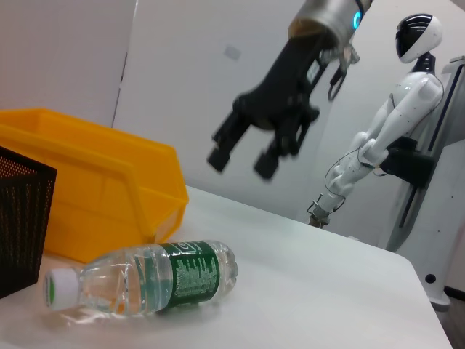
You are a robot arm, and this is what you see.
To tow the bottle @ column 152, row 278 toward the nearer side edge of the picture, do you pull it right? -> no
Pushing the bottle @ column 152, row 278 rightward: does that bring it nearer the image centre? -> yes
